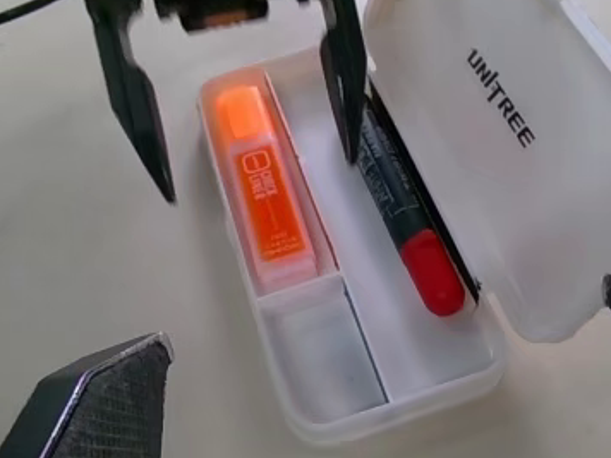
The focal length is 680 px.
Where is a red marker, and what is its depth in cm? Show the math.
Position in the image: (426, 259)
Edge pixels: (384, 222), (421, 204)
Apparent size = sqrt((421 - 384)^2 + (222 - 204)^2) = 41 px
Physical size: about 1.7 cm
Distance = focal length * physical size / apparent size = 680 * 1.7 / 41 = 28.2 cm
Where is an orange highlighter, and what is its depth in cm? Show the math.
Position in the image: (277, 235)
Edge pixels: (231, 194), (290, 181)
Apparent size = sqrt((290 - 231)^2 + (194 - 181)^2) = 60 px
Physical size: about 2.6 cm
Distance = focal length * physical size / apparent size = 680 * 2.6 / 60 = 29.5 cm
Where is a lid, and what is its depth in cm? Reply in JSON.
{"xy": [558, 174], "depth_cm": 23.5}
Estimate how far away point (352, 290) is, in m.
0.278
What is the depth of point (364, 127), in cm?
30.4
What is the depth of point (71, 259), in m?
0.296
